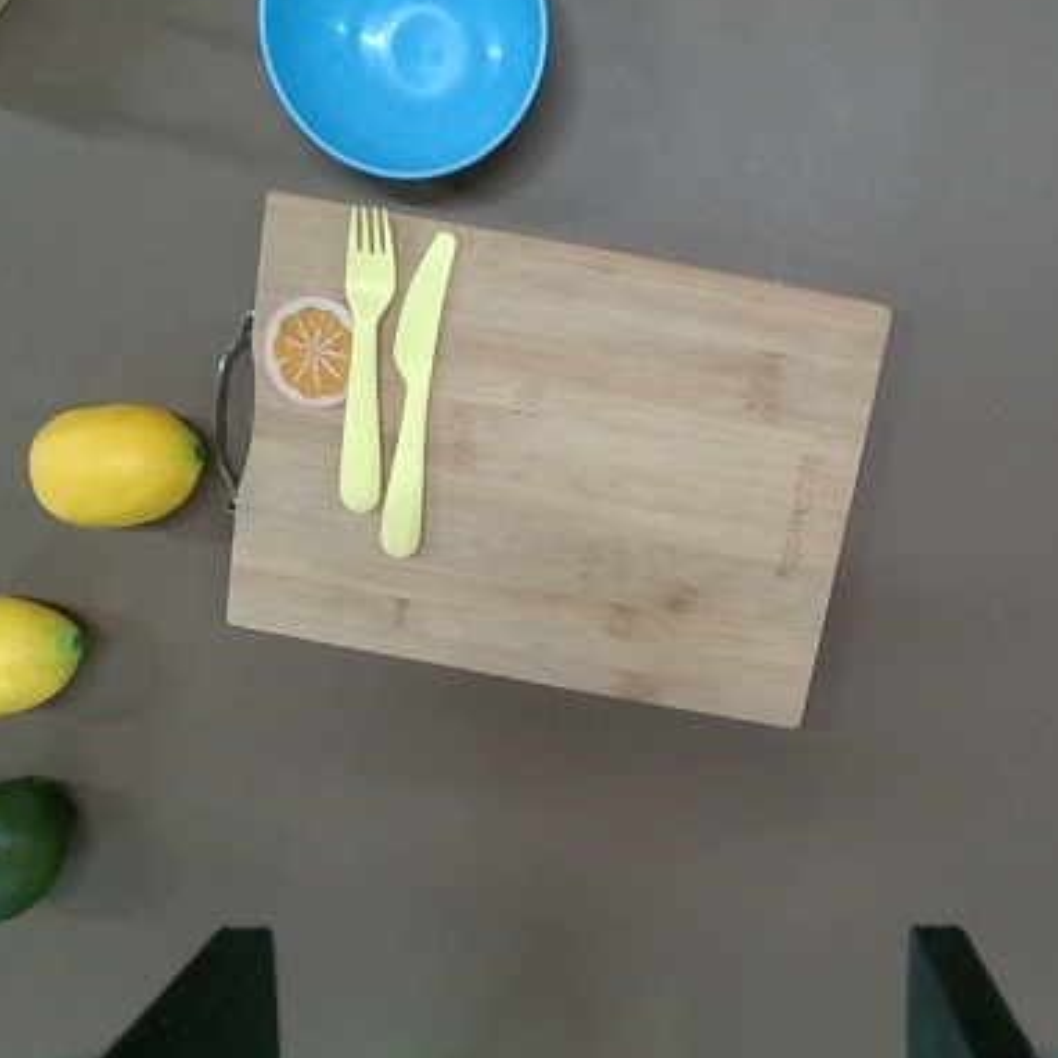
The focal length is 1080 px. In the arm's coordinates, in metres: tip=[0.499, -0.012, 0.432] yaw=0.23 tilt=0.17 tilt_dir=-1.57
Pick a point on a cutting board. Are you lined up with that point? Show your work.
Cutting board: pixel (643, 450)
Where the gripper would land: (672, 460)
Gap right in the picture ≈ -0.015 m
Gap up in the picture ≈ 0.006 m
Picture right, in the arm's axes = (cos(yaw), sin(yaw)) = (cos(0.23), sin(0.23)) = (0.974, 0.228)
Picture up, in the arm's axes = (-sin(yaw), cos(yaw)) = (-0.228, 0.974)
Move = gap right × picture right + gap up × picture up = -0.015 × (0.974, 0.228) + 0.006 × (-0.228, 0.974) = (-0.016, 0.002) m
Target = tip + move = (0.499, -0.012) + (-0.016, 0.002) = (0.483, -0.010) m
Distance to move = √((-0.016)² + 0.002²) = 0.016 m
Lined up (within 0.02 m)? 0.016 < 0.02, so yes
